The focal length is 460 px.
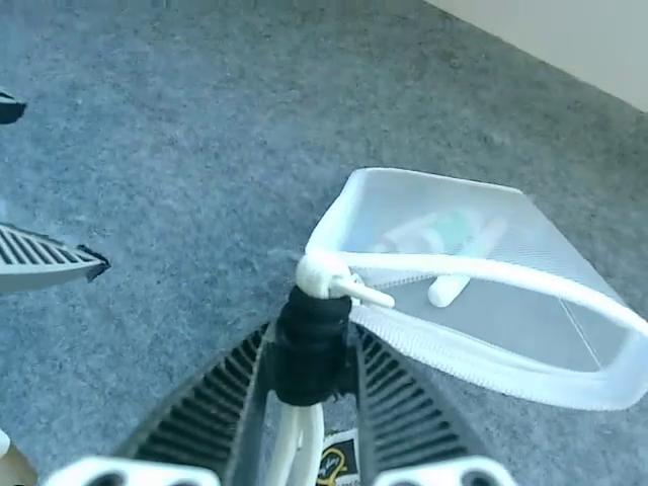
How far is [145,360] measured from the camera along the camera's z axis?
271 mm

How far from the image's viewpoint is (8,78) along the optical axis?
377mm

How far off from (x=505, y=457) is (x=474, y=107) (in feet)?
0.91

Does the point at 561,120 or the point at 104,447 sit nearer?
the point at 104,447

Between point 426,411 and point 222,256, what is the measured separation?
0.24m

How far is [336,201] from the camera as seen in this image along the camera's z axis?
332 mm

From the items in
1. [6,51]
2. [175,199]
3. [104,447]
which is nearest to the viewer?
[104,447]

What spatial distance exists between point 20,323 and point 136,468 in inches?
10.29

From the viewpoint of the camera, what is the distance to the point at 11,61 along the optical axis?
0.39 m

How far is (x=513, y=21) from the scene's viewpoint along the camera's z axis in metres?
0.45

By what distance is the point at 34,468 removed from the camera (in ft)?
0.78

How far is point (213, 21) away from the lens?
0.43 meters

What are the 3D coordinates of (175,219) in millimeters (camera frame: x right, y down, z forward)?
(-113, -17, 321)

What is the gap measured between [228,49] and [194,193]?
16.2cm

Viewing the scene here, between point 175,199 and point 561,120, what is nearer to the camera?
point 175,199

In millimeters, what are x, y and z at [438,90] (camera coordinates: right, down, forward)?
(91, -136, 406)

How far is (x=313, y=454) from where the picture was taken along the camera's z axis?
0.12 m

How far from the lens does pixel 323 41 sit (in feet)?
1.41

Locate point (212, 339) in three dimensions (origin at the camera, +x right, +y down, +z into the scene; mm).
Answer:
(-76, 59, 280)

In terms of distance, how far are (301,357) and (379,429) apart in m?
0.03

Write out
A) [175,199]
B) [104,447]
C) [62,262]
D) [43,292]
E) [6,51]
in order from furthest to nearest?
1. [6,51]
2. [175,199]
3. [43,292]
4. [104,447]
5. [62,262]

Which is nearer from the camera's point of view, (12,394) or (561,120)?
(12,394)

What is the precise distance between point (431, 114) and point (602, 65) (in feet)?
0.57
